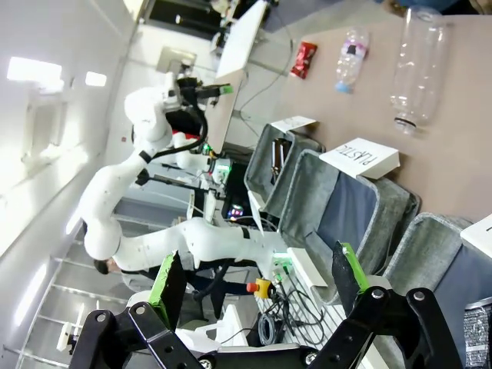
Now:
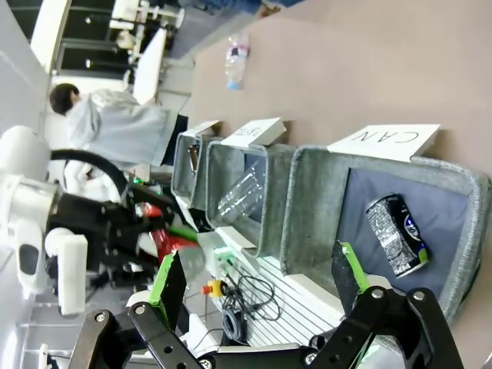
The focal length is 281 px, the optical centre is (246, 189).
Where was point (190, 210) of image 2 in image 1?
[261, 212]
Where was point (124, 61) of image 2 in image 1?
[216, 23]
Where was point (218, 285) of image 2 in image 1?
[266, 287]
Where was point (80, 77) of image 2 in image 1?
[167, 30]
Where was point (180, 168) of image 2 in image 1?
[259, 158]
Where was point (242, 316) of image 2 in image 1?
[282, 326]
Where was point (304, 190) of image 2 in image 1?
[408, 256]
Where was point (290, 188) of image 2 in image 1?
[397, 255]
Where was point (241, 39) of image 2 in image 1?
[359, 36]
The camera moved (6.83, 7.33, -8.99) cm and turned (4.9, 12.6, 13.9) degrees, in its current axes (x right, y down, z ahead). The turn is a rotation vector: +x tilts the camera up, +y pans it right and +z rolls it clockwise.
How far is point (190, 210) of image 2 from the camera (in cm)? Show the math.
Same point in image 1: (261, 212)
Lens distortion: small
Corrected for the turn = (261, 212) rotated by (-4.9, -12.6, -13.9) degrees = (207, 240)
Parallax in y = 240 - 210 = 30 px
Pixels from centre = 240 - 189 = 51 px
Depth = (focal length · move down - pixels from centre · move ahead) / parallax = (281 · 7.33 - 51 · (-8.99)) / 30 = (2059.73 - (-458.49)) / 30 = 2518.22 / 30 = 83.9 cm
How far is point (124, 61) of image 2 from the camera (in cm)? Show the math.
Same point in image 1: (216, 23)
Lens distortion: too large to triangulate
Depth ≈ 466.6 cm
